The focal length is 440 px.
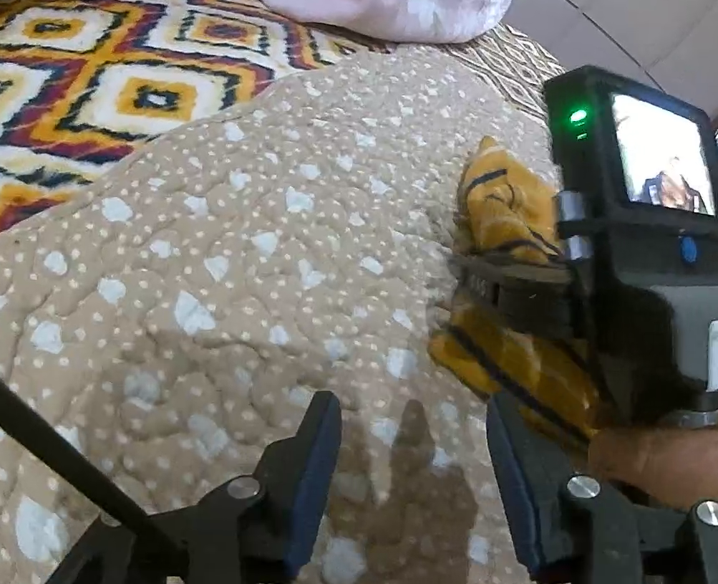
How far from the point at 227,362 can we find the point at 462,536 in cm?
11.4

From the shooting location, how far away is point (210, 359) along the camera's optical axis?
0.490ft

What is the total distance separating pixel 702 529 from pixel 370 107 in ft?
1.11

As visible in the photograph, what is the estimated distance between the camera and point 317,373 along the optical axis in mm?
172

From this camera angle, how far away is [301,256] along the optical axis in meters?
0.20

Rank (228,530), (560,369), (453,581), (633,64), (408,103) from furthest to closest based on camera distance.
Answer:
(633,64), (408,103), (560,369), (453,581), (228,530)

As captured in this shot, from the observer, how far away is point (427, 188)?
11.78 inches

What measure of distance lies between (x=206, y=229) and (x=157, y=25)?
0.21m

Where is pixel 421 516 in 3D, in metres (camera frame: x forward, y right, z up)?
(0.152, 0.022, -0.086)

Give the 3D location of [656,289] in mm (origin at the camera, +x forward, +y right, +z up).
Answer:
(100, 81, 0)

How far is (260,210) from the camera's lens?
210 mm

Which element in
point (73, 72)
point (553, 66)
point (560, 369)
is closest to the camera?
point (560, 369)

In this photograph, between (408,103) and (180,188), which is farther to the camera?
(408,103)

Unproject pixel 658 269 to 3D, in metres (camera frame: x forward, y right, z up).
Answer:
(0.117, 0.096, 0.007)

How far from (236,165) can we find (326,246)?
0.07 meters

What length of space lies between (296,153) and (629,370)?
207 mm

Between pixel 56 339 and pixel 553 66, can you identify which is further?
pixel 553 66

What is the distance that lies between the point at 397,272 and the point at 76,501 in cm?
18.7

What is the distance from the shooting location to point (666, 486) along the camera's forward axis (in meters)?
0.11

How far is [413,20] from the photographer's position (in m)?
0.45

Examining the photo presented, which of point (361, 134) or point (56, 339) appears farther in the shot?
point (361, 134)

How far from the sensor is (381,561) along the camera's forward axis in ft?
0.43

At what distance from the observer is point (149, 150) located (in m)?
0.19
